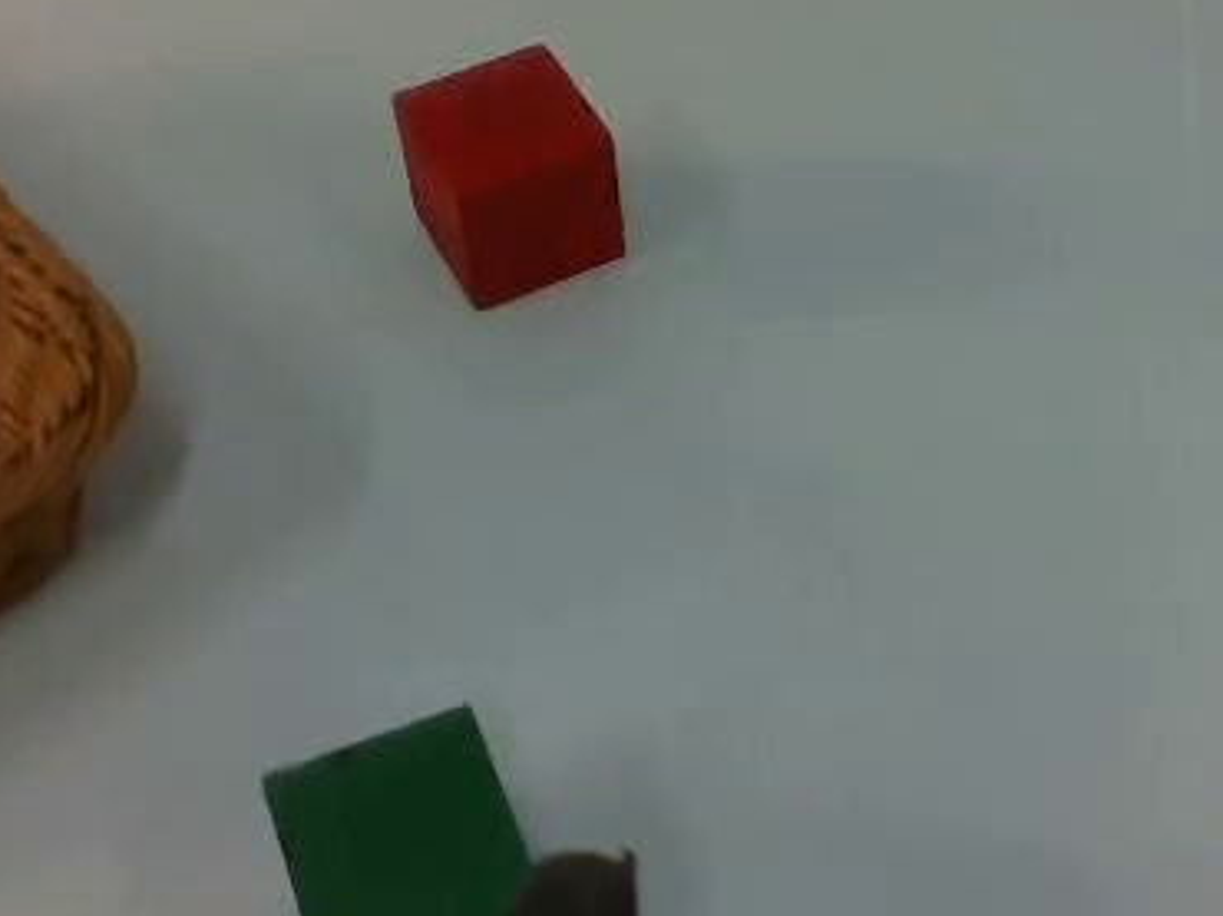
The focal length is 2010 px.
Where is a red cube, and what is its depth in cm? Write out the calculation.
Location: (510, 170)
Endpoints: (477, 64), (551, 287)
Size in the image = √((551 − 477)² + (287 − 64)²) = 235 px
Real size ≈ 6.8 cm
Distance from the camera = focal length × real size / size in the image = 2010 × 6.8 / 235 = 58.2 cm
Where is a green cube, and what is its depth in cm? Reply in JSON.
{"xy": [391, 877], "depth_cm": 42.5}
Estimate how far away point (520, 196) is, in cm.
56.5
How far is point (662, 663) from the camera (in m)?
0.514
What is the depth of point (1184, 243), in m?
0.604
